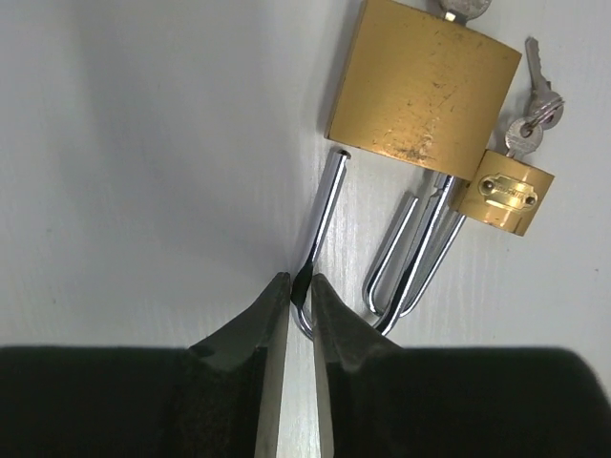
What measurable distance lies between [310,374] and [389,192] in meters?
0.087

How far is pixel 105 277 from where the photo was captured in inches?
5.52

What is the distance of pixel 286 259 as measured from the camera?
0.482ft

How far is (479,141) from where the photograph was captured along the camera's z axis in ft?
0.418

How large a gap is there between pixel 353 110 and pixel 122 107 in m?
0.077

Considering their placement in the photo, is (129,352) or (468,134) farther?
(468,134)

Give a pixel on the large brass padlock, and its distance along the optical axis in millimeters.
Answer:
(425,86), 118 millimeters

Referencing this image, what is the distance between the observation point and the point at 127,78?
12.1cm

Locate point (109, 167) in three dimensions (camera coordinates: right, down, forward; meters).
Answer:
(-0.069, -0.023, 0.128)

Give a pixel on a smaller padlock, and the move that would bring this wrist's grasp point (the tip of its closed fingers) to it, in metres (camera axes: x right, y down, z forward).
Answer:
[503,191], offset (0.077, -0.035, -0.011)

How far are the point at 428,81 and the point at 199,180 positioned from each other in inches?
3.33

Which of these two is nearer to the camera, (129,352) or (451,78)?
(129,352)

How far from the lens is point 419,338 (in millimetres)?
167

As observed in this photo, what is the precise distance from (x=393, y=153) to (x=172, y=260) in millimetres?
90

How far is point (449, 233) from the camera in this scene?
15.0 cm

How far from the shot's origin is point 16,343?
0.144 metres

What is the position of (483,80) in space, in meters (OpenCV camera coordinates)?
(0.058, -0.051, 0.121)

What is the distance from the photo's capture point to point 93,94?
4.76 inches
